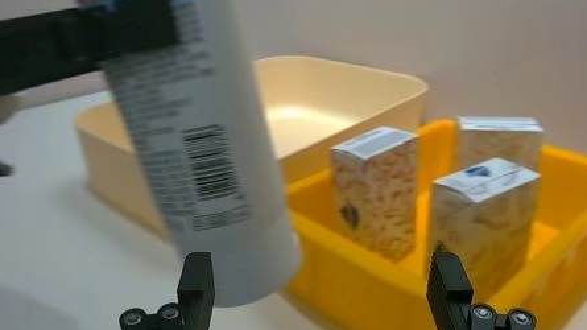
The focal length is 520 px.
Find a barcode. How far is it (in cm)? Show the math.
Pixel: (205, 143)
Edges: (201, 126), (218, 197)
Span in pixels = √((218 - 201)² + (197 - 126)²) = 73 px
Real span ≈ 2.7 cm
Distance from the camera = focal length × real span / span in pixels = 520 × 2.7 / 73 = 19.2 cm
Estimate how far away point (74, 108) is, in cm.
76.7
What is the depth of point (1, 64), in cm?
17.1
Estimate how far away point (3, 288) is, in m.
0.396
